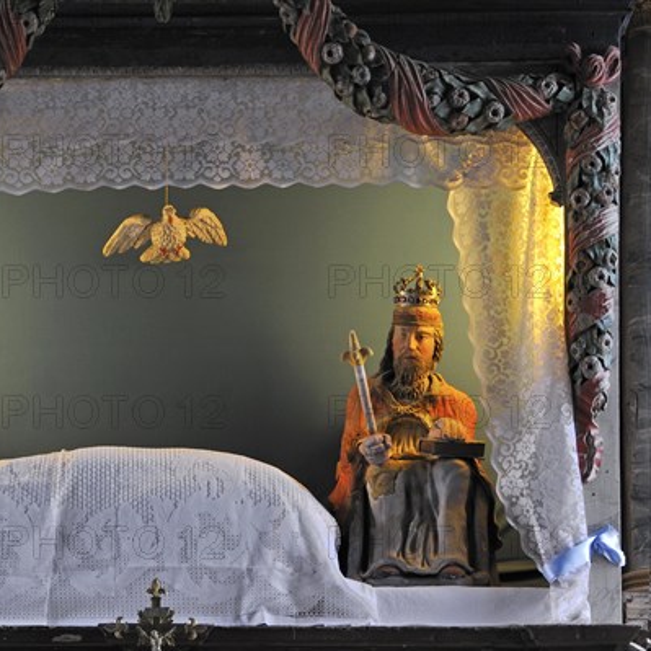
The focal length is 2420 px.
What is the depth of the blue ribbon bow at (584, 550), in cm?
889.8
